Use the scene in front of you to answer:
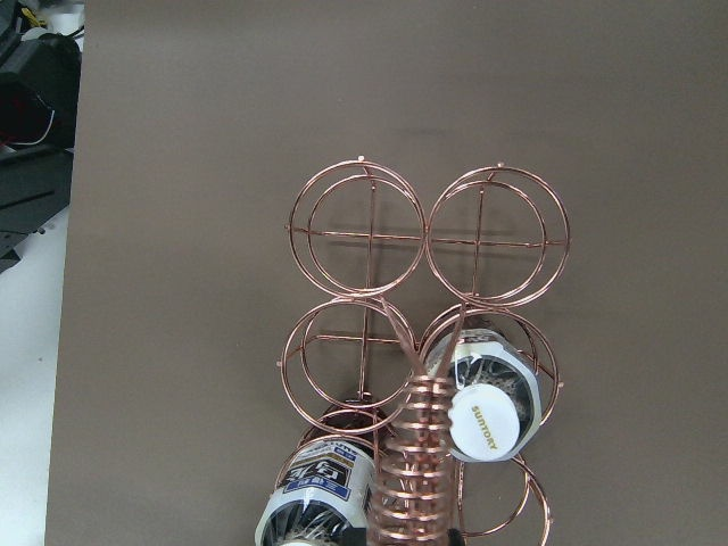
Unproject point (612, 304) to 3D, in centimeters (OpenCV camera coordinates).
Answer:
(20.0, 2.3, 42.6)

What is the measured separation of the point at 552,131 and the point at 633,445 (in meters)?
0.26

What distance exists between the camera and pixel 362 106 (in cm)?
44.5

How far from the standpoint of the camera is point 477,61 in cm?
43.9

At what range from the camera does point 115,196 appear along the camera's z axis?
458mm

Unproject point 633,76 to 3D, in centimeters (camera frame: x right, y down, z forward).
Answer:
(21.9, -16.2, 43.0)

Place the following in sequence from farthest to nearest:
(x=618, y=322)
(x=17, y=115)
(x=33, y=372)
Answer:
(x=33, y=372) → (x=17, y=115) → (x=618, y=322)

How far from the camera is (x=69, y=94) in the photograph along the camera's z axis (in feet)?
1.58

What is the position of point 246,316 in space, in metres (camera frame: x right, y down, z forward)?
(-0.100, 0.034, 0.448)

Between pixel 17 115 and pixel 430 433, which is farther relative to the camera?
pixel 17 115

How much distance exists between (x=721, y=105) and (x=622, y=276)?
0.525 ft

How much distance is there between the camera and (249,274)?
1.472 ft

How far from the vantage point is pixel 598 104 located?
1.415ft

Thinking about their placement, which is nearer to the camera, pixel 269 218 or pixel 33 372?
pixel 269 218

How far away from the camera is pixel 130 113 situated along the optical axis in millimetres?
458

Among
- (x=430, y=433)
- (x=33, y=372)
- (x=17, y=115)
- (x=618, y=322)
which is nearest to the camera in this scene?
(x=430, y=433)

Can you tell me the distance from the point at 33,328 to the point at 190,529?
0.28m

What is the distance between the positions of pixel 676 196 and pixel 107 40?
19.58 inches

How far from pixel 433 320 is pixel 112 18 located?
0.38m

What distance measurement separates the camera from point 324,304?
43.8 centimetres

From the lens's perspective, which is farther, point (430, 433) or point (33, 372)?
point (33, 372)

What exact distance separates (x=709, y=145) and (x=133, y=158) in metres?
0.48

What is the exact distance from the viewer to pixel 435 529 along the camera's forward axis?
9.41 inches
